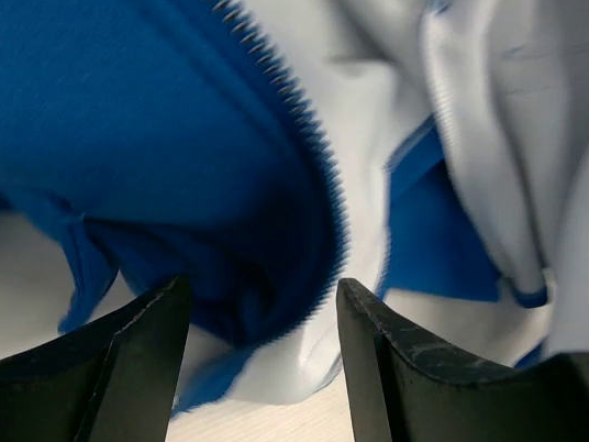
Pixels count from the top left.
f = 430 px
Judge whether the surface at (407, 328) lies more than 200 millimetres away from the camera. True or false?
false

Distance, the surface at (575, 169) to the surface at (407, 328)?
Just about 198 millimetres.

What depth would a depth sensor at the camera report for the surface at (485, 98)?
Estimated at 226 millimetres.

Pick the farther one: the surface at (139, 417) or the surface at (485, 110).
The surface at (485, 110) is the farther one.

What distance separates the surface at (526, 176) from the camera?
Roughly 255 millimetres.

The surface at (474, 11): more than 400 millimetres from the lens or not? True or false?
false

Depth reading at the surface at (575, 169)?
The surface at (575, 169) sits about 240 millimetres away.

